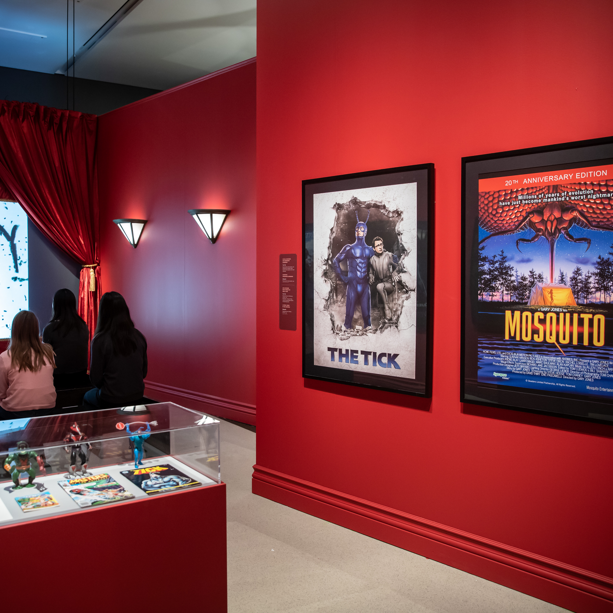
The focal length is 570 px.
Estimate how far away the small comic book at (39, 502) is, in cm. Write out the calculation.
Edge pixels: (19, 505), (54, 497)
Actual size ≈ 12.1 cm
Apparent size = √((54 − 19)² + (505 − 497)²) = 36 px
Distance = focal length × actual size / apparent size = 570 × 12.1 / 36 = 191.6 cm
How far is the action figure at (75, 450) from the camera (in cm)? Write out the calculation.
Edge pixels: (74, 422), (76, 477)
Actual size ≈ 20.0 cm
Apparent size = √((76 − 74)² + (477 − 422)²) = 55 px
Distance = focal length × actual size / apparent size = 570 × 20.0 / 55 = 207.3 cm
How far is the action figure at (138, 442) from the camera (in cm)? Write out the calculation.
Edge pixels: (136, 421), (136, 468)
Actual size ≈ 17.7 cm
Apparent size = 468 − 421 = 47 px
Distance = focal length × actual size / apparent size = 570 × 17.7 / 47 = 214.7 cm
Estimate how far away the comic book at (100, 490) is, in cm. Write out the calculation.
Edge pixels: (57, 482), (133, 497)
Actual size ≈ 27.2 cm
Apparent size = √((133 − 57)² + (497 − 482)²) = 77 px
Distance = focal length × actual size / apparent size = 570 × 27.2 / 77 = 201.4 cm
